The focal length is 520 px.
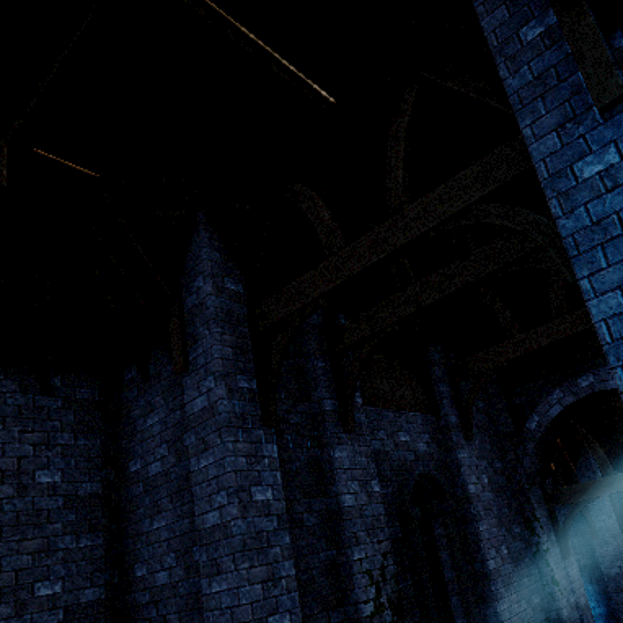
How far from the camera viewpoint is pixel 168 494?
7578 millimetres

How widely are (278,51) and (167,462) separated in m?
5.61

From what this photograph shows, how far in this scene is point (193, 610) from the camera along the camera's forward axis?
665 centimetres

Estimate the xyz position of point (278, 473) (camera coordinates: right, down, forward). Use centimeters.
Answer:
(-40, 216, 676)

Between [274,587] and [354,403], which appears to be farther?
[354,403]

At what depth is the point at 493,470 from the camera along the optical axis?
1163 cm

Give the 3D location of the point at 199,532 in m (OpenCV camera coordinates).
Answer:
(-1.34, 2.76, 6.43)

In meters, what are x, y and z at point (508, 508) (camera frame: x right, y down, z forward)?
(4.66, 4.67, 11.38)

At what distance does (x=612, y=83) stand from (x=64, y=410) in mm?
8476

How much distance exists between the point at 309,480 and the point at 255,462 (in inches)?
48.8

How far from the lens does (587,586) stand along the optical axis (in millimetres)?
15713

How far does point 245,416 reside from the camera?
22.4 feet

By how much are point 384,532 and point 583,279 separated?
5.40 m

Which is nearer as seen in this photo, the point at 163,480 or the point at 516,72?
the point at 516,72

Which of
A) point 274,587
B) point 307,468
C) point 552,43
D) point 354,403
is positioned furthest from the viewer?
point 354,403

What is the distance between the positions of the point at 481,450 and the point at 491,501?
4.85 feet

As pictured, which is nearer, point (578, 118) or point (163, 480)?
point (578, 118)

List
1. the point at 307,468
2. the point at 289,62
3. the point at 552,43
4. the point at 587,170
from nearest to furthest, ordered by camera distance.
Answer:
the point at 587,170
the point at 552,43
the point at 289,62
the point at 307,468

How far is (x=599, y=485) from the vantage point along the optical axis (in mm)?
11570

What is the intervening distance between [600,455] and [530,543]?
9.19ft

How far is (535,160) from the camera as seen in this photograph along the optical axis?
4322 millimetres

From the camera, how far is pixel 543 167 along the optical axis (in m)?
4.26

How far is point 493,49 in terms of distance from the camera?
4.90m
